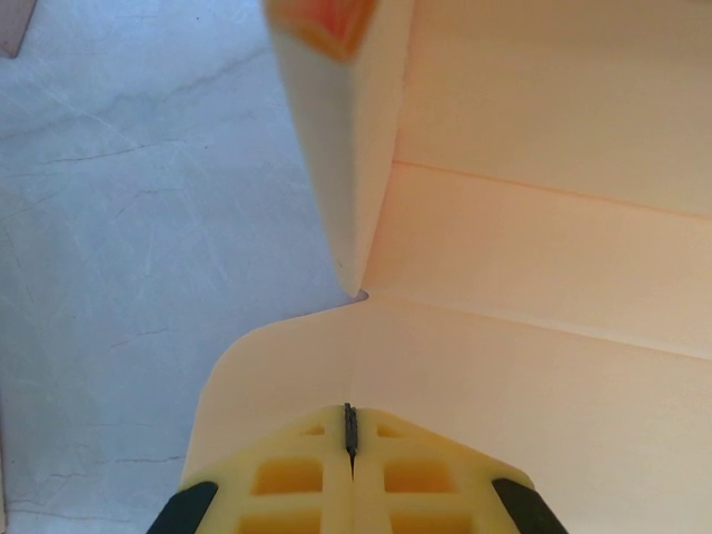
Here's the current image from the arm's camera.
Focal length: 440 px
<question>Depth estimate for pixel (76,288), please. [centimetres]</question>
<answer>12.5 centimetres</answer>
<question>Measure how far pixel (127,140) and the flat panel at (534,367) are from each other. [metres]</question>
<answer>0.136 metres</answer>
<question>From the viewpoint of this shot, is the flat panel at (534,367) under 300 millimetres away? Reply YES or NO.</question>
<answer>YES</answer>
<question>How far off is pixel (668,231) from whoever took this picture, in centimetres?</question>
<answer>12.1 centimetres</answer>
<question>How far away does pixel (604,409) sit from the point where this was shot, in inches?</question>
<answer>4.6 inches</answer>
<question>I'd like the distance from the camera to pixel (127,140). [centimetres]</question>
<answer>13.3 centimetres</answer>
